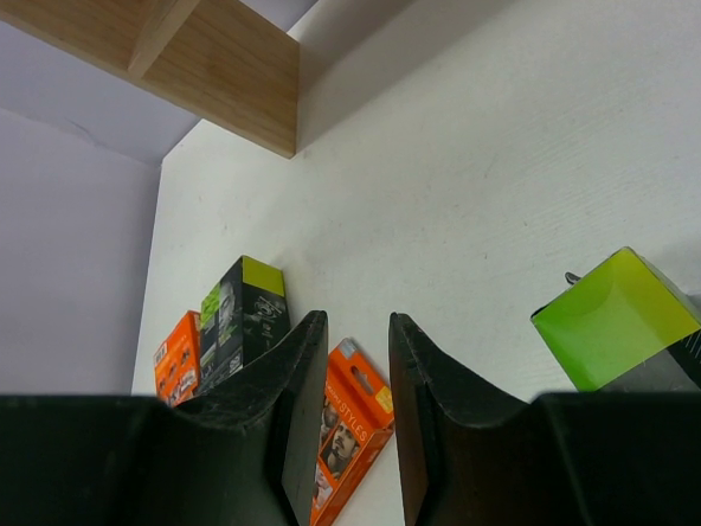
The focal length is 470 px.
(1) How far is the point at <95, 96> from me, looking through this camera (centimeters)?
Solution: Approximately 82.9 centimeters.
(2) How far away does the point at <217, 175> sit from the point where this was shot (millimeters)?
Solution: Estimated at 771 millimeters.
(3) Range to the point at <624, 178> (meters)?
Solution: It's about 0.296 meters away.
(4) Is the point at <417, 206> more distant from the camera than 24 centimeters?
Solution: Yes
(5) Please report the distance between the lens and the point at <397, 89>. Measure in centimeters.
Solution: 48.8 centimeters or so.
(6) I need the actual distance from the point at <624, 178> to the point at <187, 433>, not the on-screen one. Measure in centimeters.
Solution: Somewhere around 32.5 centimeters.
